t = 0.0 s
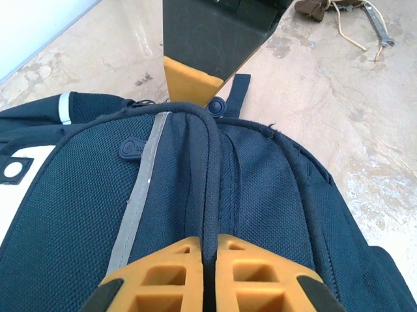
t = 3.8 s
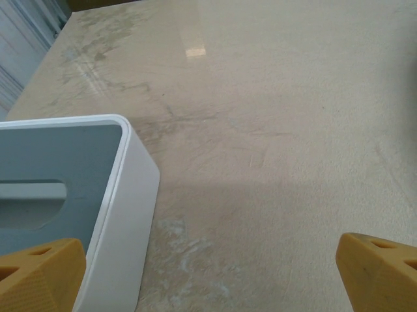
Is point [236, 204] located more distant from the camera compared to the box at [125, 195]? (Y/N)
Y

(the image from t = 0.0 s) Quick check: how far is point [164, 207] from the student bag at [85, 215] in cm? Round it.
4 centimetres

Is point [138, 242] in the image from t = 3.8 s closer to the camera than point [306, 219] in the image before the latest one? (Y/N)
N

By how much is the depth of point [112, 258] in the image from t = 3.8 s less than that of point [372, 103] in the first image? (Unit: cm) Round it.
19 centimetres

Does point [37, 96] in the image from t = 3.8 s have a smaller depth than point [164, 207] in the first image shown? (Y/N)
N

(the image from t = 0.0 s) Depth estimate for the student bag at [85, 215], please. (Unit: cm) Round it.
13 centimetres

